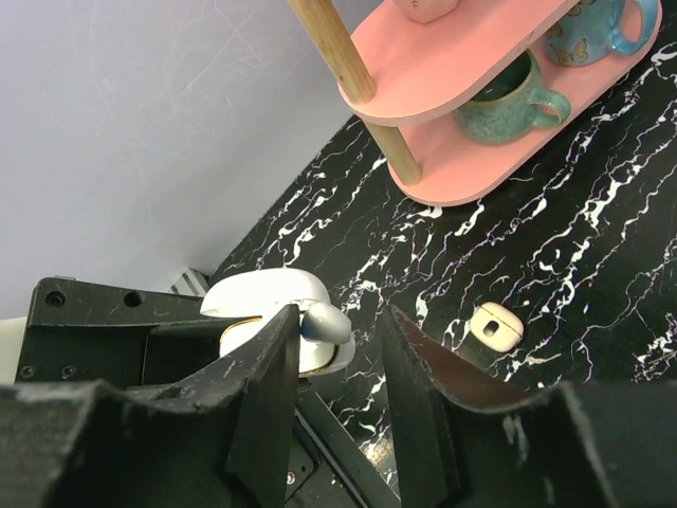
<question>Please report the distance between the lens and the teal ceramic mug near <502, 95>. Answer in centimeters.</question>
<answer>46.1</answer>
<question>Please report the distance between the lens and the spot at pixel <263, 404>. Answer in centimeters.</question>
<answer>8.1</answer>
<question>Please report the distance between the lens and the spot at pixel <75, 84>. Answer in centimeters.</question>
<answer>47.7</answer>
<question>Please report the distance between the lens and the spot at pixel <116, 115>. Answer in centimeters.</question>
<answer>52.1</answer>
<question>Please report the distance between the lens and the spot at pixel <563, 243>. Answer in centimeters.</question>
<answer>47.5</answer>
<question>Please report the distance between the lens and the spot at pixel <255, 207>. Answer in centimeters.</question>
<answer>73.0</answer>
